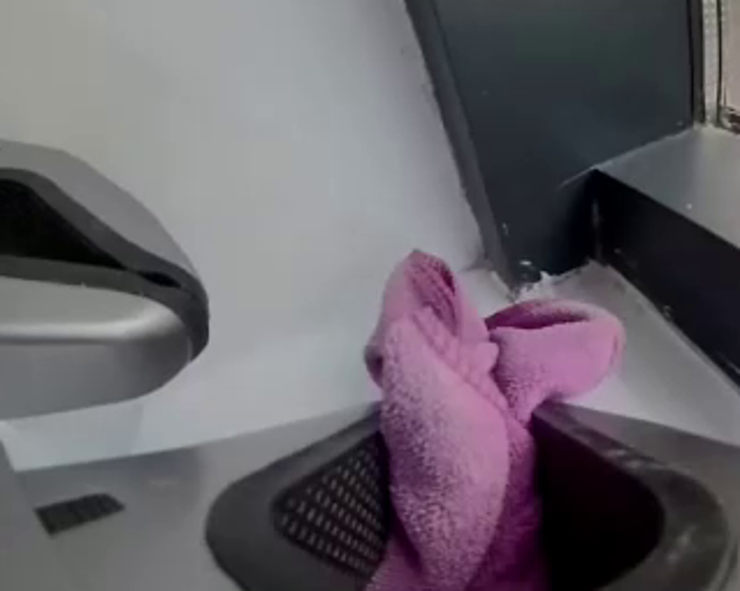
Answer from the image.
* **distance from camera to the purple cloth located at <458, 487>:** 7.0 cm.
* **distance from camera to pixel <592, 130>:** 10.3 cm.
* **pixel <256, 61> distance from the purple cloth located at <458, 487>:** 15.8 cm.
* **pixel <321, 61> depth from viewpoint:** 12.6 cm.
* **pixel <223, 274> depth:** 18.7 cm.
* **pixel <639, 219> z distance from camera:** 9.8 cm.
